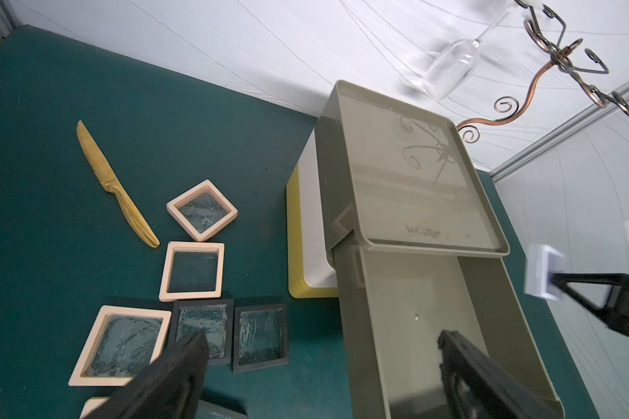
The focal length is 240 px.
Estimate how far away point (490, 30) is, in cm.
43.6
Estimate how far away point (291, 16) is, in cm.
40.9
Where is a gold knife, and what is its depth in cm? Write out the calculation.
Pixel: (104, 173)
Opposite edges: (76, 129), (152, 247)
Size in the image = sqrt((152 - 76)^2 + (247 - 129)^2) = 140 px
Actual size: about 20.4 cm
Depth = focal length * actual size / size in the image = 240 * 20.4 / 140 = 35.0 cm
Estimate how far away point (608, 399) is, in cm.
52.2
